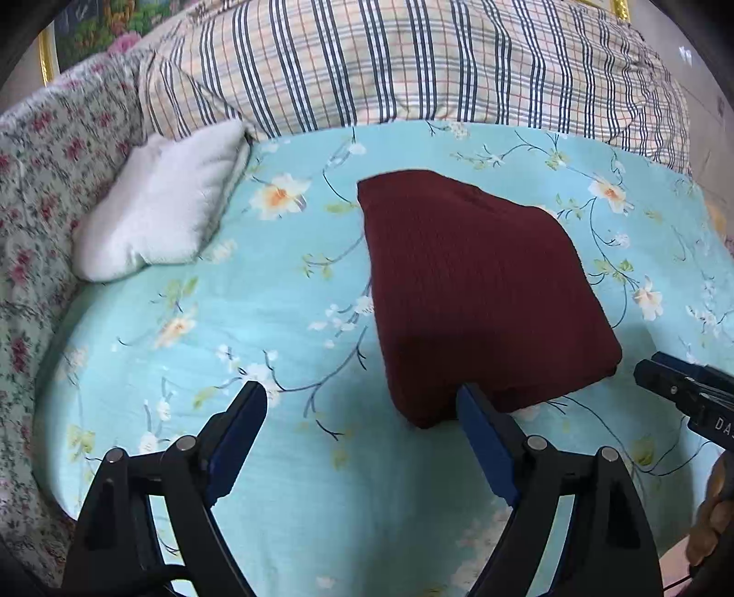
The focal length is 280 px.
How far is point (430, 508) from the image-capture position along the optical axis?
5.99 inches

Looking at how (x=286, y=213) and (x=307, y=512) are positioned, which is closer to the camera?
(x=307, y=512)

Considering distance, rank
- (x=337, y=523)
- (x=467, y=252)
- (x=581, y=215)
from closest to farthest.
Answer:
(x=337, y=523) < (x=467, y=252) < (x=581, y=215)

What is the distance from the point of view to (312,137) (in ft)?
1.49

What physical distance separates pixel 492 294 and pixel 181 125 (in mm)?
685

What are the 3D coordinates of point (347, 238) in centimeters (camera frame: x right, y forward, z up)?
(-1.6, 32.8, 8.2)

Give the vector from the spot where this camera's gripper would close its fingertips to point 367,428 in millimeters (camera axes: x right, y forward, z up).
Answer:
(5, 65, -54)

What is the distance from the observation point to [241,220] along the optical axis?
0.38m

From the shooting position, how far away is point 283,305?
280 mm

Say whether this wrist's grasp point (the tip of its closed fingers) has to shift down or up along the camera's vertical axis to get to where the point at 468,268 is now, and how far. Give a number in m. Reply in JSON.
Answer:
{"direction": "up", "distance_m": 0.066}

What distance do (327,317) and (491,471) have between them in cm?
21.1

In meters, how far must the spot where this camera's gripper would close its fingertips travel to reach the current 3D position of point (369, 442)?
0.09

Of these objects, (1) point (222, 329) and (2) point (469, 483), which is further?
(1) point (222, 329)

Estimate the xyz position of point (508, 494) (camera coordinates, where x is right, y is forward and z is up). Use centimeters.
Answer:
(4.3, 6.1, -5.4)

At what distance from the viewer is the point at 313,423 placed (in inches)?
8.02

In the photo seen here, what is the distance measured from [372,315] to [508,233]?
0.15 metres

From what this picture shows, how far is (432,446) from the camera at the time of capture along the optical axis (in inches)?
7.10

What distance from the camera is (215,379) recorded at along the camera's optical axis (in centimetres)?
23.4

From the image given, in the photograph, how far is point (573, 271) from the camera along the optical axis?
0.686ft

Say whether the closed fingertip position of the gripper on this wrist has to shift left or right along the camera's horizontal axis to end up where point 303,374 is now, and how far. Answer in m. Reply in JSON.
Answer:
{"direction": "left", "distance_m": 0.049}

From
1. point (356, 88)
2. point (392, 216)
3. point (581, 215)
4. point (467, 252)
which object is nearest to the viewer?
point (467, 252)

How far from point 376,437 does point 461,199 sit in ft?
0.78

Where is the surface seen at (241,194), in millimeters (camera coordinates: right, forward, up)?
(-202, 418, 191)

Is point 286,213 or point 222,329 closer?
point 222,329

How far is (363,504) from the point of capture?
0.524 feet

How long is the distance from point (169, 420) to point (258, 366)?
0.11 metres

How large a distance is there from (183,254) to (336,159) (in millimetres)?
285
